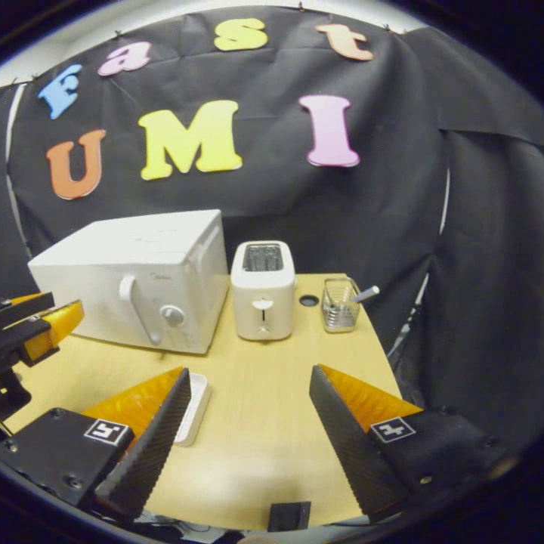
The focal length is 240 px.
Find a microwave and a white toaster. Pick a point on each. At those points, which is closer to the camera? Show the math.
Microwave: at (142, 267), depth ≈ 37.0 cm
White toaster: at (263, 269), depth ≈ 50.2 cm
Compare the depths: 37.0 < 50.2
Closer: microwave
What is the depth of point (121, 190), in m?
0.789
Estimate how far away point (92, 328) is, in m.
0.492
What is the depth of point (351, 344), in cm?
47.4
